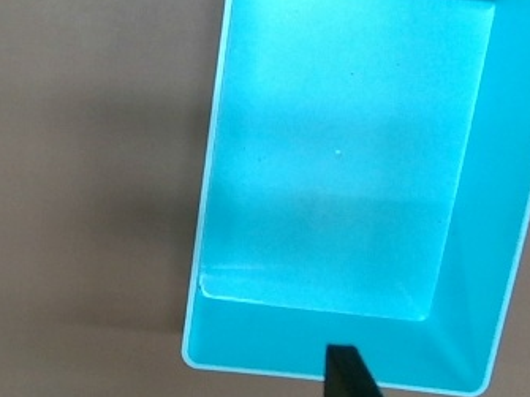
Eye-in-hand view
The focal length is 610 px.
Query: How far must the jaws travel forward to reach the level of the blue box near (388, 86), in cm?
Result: 36.4 cm
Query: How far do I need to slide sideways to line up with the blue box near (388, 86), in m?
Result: Right: 0.182 m
